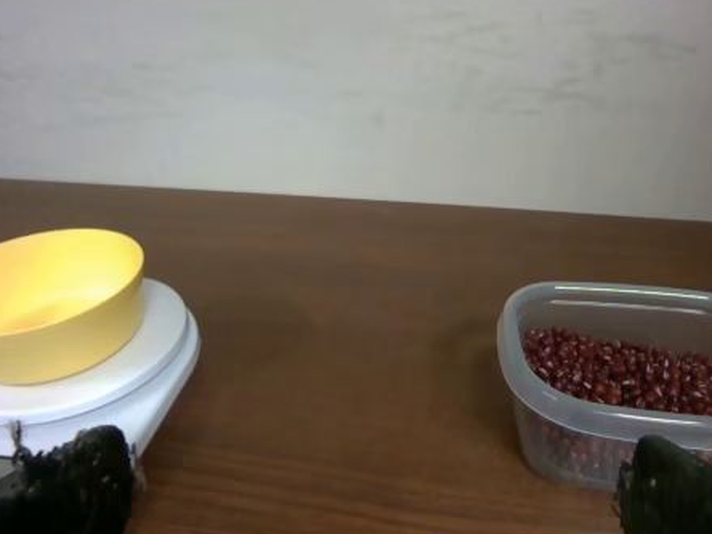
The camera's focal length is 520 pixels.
How much distance separates the camera from the point at (528, 52)? Tell me briefly. Measured from the camera, the point at (528, 52) is 52.5 cm away.
What's the range from the camera to the point at (382, 496)? Tell me briefly. Relative to the camera, the point at (382, 496) sits at a depth of 28.1 cm.
I'd like the distance from the camera to the point at (595, 488). Tell me briefly. Seen from the camera, the point at (595, 488) lies at a depth of 27.3 cm.
Distance of the point at (71, 246) from the lens? Tell me briefly. The point at (71, 246) lies at roughly 37.0 cm from the camera.
Is the point at (48, 172) set back farther from the camera than the point at (449, 68)? Yes
